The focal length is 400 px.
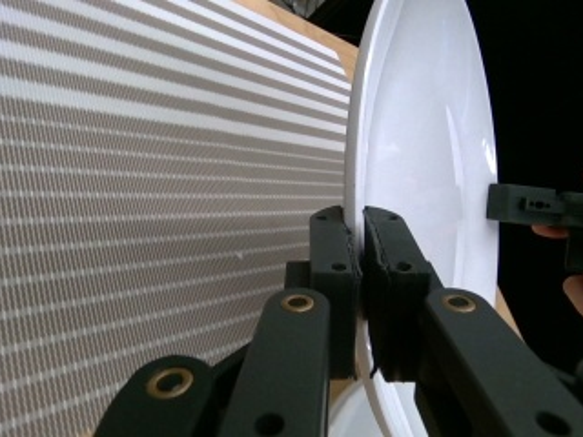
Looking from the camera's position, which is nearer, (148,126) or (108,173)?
(108,173)

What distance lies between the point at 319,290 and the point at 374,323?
1.7cm

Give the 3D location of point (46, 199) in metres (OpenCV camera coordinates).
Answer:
(-0.110, -0.009, 0.186)

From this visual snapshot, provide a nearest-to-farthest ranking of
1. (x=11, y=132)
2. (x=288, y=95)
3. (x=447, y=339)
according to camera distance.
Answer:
(x=447, y=339) < (x=11, y=132) < (x=288, y=95)

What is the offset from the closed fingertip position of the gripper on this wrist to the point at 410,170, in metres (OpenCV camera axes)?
(0.041, -0.031, 0.077)

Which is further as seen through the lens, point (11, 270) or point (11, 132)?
point (11, 132)

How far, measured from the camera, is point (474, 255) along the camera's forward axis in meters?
0.235

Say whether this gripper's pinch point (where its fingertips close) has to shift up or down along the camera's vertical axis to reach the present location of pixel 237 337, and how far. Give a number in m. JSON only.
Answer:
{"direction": "down", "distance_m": 0.059}

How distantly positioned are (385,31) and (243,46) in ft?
0.835

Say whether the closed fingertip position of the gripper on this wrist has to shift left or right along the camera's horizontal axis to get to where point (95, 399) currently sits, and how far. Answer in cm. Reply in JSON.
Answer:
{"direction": "left", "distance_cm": 9.7}

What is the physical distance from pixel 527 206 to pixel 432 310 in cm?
21.4

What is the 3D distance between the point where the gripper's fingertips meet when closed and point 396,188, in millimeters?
75

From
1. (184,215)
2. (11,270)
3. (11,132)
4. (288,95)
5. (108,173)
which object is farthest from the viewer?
(288,95)

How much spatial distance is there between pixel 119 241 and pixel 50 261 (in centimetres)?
3.1

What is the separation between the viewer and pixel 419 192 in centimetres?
19.5

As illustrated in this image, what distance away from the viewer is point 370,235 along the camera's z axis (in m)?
0.093

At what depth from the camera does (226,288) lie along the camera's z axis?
0.230 meters

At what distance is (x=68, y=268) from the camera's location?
0.179m

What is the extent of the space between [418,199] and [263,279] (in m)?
0.110

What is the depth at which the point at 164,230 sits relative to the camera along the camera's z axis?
219 mm

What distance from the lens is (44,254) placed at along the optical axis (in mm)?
176

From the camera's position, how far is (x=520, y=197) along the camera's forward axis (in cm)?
24.3

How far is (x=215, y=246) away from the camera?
0.238 meters

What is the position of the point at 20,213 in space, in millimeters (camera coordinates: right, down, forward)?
(-115, -2, 176)

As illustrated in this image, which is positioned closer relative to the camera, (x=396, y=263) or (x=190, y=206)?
(x=396, y=263)

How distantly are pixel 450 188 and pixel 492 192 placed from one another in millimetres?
46

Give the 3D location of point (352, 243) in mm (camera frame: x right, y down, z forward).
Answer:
(15, 6, 96)
